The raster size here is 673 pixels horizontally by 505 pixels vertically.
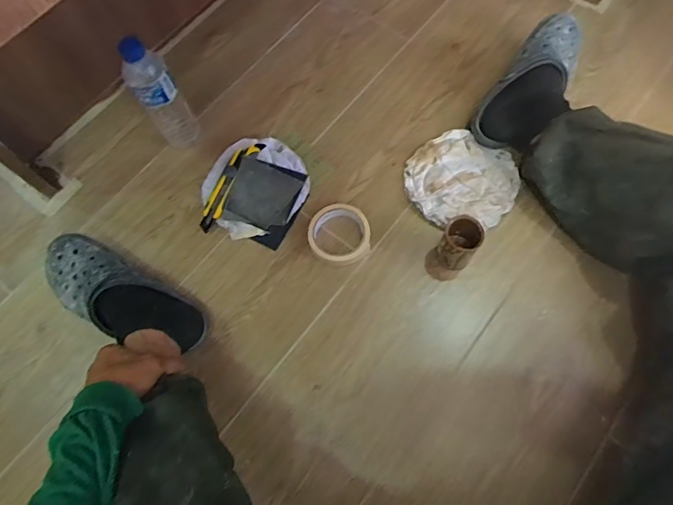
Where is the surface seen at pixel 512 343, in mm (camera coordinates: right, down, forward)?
(254, 131, 649)

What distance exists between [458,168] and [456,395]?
1.165 feet

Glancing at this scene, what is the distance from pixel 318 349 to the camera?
0.653 m

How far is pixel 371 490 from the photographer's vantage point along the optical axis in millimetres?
585

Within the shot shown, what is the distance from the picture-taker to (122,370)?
454mm

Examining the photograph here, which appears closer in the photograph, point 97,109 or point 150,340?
point 150,340

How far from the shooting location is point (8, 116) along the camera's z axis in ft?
2.356

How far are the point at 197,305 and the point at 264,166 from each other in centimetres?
24.7

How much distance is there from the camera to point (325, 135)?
761 mm

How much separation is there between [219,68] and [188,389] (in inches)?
27.46

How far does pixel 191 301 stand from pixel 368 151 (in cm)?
37.8

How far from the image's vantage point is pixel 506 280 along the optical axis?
0.680 m

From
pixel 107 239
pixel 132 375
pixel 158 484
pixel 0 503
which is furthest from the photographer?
pixel 107 239

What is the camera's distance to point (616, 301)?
665mm

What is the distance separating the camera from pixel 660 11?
852 millimetres

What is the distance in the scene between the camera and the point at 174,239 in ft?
2.431

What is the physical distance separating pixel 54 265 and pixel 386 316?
0.466 m

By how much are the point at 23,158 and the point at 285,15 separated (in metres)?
0.532

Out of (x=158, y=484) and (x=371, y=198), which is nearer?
(x=158, y=484)

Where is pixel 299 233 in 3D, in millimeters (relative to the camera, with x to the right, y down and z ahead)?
(-59, -31, 721)

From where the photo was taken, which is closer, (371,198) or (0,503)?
(0,503)

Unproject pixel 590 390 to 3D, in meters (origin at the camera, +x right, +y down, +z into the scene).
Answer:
(0.347, 0.188, 0.616)

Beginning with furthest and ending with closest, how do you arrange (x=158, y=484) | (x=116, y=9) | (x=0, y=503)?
1. (x=116, y=9)
2. (x=0, y=503)
3. (x=158, y=484)
